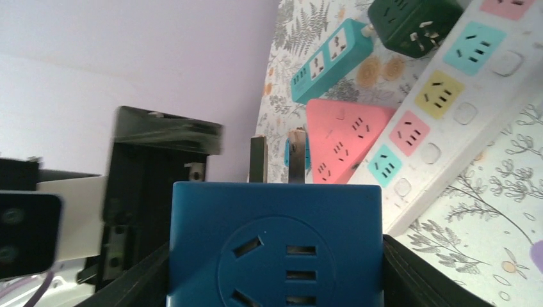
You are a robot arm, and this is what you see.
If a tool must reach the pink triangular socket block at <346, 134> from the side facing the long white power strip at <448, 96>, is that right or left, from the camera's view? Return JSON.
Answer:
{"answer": "right"}
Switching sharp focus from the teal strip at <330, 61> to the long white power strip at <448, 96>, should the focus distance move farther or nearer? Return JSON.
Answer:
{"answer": "nearer"}
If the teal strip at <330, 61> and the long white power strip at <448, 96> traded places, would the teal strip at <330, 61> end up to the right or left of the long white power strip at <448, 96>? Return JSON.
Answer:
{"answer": "right"}
